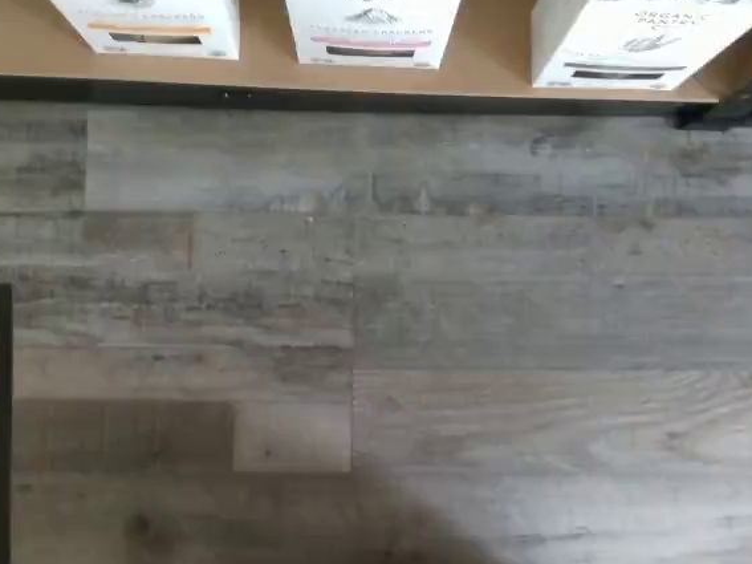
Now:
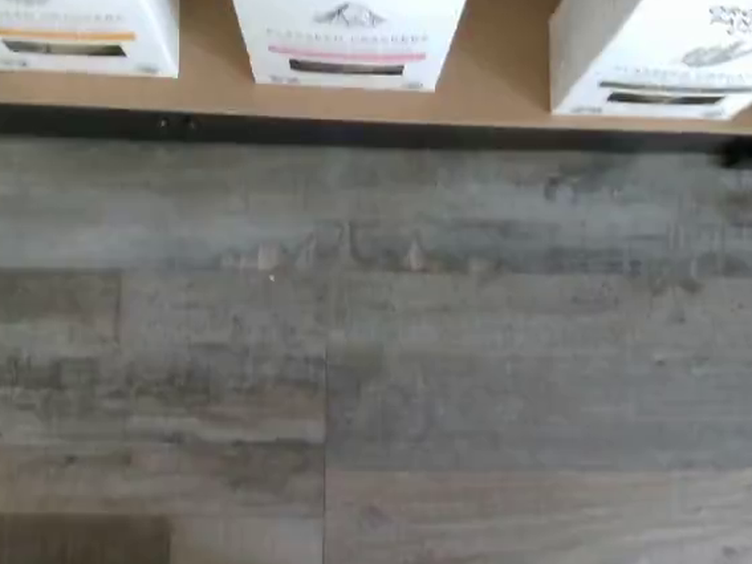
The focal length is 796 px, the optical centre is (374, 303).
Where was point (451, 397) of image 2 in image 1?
[452, 313]
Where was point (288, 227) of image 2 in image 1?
[323, 178]
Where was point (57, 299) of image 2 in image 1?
[144, 234]
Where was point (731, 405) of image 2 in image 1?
[676, 320]
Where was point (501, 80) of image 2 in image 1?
[493, 59]
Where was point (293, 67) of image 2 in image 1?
[329, 51]
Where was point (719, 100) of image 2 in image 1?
[660, 76]
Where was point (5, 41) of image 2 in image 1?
[111, 34]
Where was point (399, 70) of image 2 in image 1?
[411, 54]
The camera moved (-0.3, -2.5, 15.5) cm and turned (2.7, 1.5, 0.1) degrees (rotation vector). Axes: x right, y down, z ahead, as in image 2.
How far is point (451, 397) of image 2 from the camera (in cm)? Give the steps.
Same point in image 1: (452, 313)
Lens distortion: small
Corrected for the turn = (452, 313) rotated by (-2.7, -1.5, -0.1) degrees = (431, 350)
Disparity in y = 350 - 397 = -47 px
Pixels from centre = 350 - 303 = 47 px
Depth = (focal length * move down - pixels from centre * move ahead) / disparity = (796 * (-2.5) - 47 * 15.5) / (-47) = (-1990 - 728.5) / (-47) = -2718.5 / (-47) = 57.8 cm
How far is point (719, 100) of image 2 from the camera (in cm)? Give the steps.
Same point in image 1: (660, 76)
Lens distortion: small
Corrected for the turn = (660, 76) rotated by (-2.7, -1.5, -0.1) degrees = (633, 117)
Disparity in x = 633 - 719 = -86 px
Pixels from centre = 633 - 374 = 259 px
Depth = (focal length * move right - pixels from centre * move ahead) / disparity = (796 * (-0.3) - 259 * 15.5) / (-86) = (-238.8 - 4014.5) / (-86) = -4253.3 / (-86) = 49.5 cm
